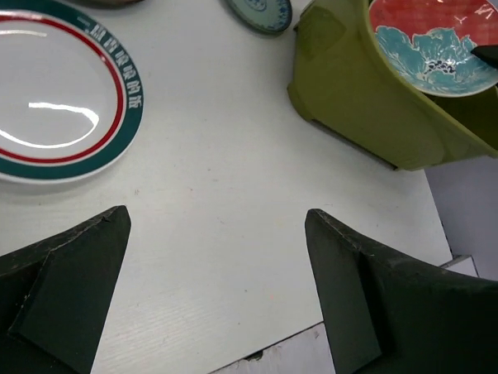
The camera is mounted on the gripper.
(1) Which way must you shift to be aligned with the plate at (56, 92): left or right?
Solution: left
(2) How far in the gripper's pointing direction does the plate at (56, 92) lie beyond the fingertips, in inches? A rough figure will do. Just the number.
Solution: 8
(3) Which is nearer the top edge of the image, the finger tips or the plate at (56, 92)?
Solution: the plate at (56, 92)
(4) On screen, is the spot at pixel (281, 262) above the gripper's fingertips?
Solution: no
